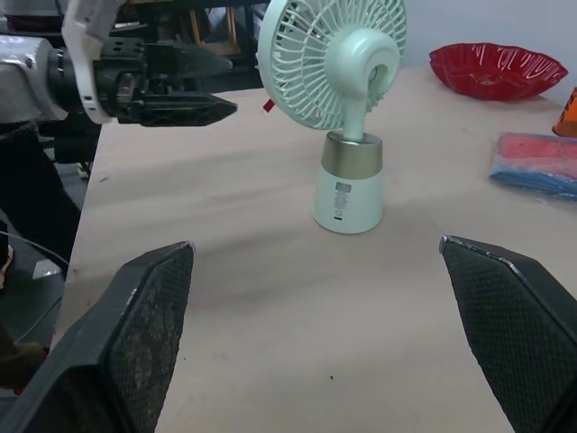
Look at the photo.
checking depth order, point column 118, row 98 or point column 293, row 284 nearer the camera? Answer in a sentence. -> The nearer one is point column 118, row 98.
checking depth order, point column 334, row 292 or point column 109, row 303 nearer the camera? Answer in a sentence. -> The nearer one is point column 109, row 303.
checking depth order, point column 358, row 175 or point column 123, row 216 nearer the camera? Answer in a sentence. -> The nearer one is point column 358, row 175.
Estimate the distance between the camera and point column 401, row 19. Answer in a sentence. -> Point column 401, row 19 sits about 31.0 centimeters away.
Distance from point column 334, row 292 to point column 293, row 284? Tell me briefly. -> Approximately 3.8 centimeters.
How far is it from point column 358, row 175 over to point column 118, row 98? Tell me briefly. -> Roughly 21.4 centimeters in a straight line.
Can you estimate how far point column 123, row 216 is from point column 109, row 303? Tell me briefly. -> About 37.6 centimeters, straight-line.
